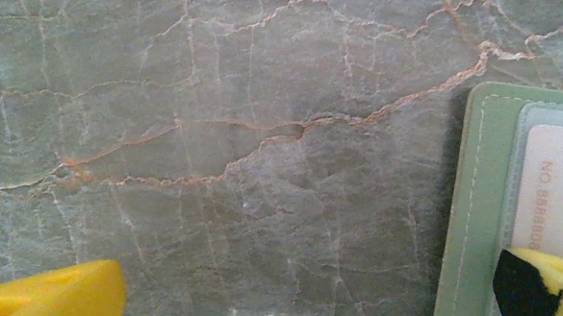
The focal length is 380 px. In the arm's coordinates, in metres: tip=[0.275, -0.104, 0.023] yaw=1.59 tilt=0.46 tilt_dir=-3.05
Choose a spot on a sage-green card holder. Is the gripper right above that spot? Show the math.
Sage-green card holder: pixel (505, 113)
Where the gripper would land: (310, 251)
Offset right in the image ≈ 0.050 m
Offset up in the image ≈ 0.037 m
Image right, in the arm's axes = (cos(yaw), sin(yaw)) = (cos(1.59), sin(1.59)) = (-0.019, 1.000)
Image up, in the arm's axes = (-sin(yaw), cos(yaw)) = (-1.000, -0.019)
Move = offset right × image right + offset up × image up = 0.050 × (-0.019, 1.000) + 0.037 × (-1.000, -0.019) = (-0.038, 0.049) m
Target = tip + move = (0.275, -0.104) + (-0.038, 0.049) = (0.237, -0.055) m
Length of the move = √((-0.038)² + 0.049²) = 0.062 m
Lined up (within 0.02 m)? 0.062 ≥ 0.02, so no
